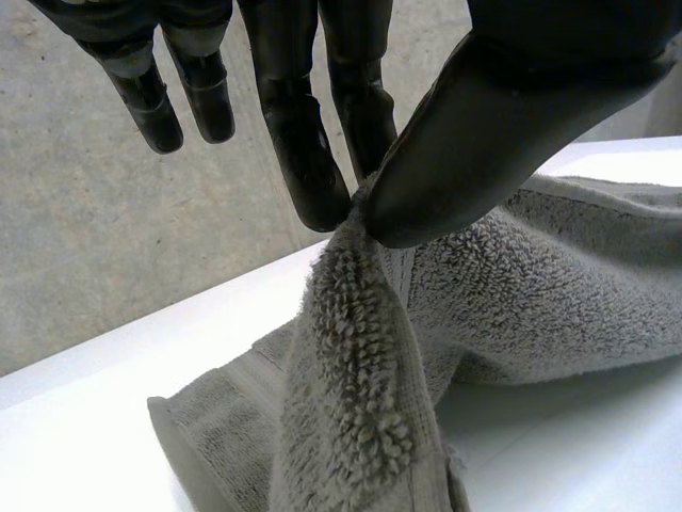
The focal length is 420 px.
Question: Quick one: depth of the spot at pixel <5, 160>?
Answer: 53.8 centimetres

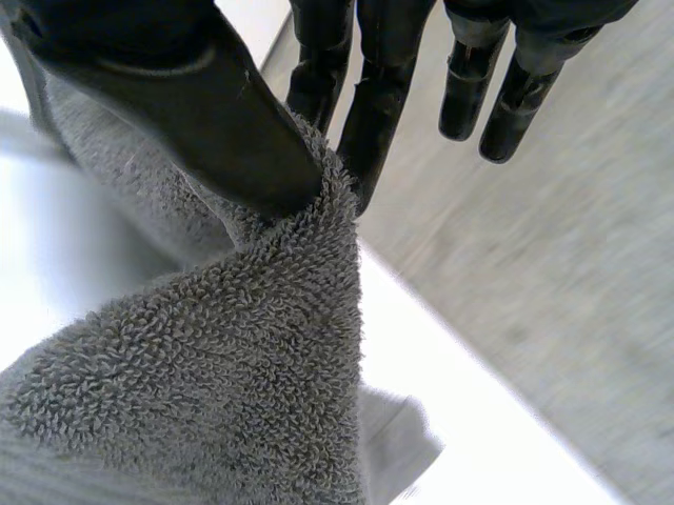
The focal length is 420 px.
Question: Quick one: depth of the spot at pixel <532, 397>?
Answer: 60.7 centimetres

